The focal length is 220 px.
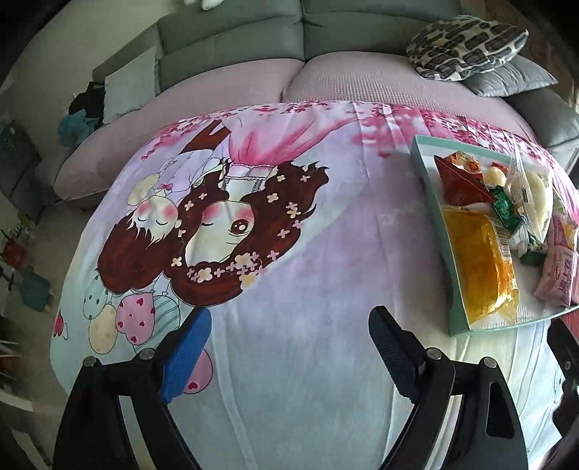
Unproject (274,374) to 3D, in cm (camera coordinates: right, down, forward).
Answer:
(-1.1, 9.7, 15.1)

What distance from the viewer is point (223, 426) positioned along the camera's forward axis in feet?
0.433

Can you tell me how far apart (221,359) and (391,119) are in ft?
1.297

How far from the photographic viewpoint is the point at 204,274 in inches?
8.13

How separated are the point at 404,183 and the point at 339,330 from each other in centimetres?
17.4

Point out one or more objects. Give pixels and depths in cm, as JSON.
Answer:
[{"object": "orange bag", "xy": [477, 263], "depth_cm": 12.8}, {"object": "cartoon cloth", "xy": [308, 253], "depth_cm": 19.9}, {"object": "tray", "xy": [432, 202], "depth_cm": 18.1}]

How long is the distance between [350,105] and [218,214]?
302 mm

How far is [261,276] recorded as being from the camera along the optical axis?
0.639 ft

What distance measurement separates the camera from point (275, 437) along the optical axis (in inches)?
4.88

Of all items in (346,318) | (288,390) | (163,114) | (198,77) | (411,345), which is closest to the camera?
(411,345)

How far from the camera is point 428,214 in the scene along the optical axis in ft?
0.636

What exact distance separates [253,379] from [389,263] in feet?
0.488

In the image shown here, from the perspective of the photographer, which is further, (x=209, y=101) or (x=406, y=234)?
(x=209, y=101)

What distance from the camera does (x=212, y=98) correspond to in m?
0.492

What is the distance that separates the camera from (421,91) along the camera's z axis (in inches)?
13.16

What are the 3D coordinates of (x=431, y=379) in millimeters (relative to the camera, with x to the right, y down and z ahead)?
(48, 44, 53)

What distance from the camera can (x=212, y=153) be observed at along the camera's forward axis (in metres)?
0.293

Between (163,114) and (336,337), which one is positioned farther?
(163,114)
